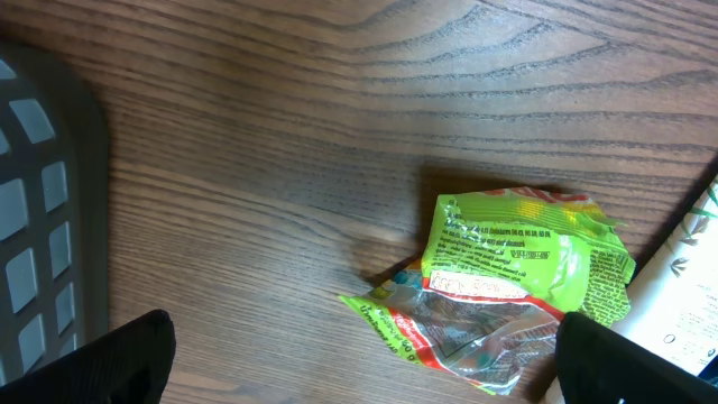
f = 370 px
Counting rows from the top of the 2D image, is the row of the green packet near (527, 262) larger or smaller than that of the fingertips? smaller
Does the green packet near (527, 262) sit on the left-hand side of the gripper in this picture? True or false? false
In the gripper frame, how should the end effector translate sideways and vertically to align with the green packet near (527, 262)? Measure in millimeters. 75 millimeters to the right, 22 millimeters down
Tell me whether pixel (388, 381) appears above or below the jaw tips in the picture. below
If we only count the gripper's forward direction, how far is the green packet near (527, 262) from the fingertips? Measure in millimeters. 62 millimeters
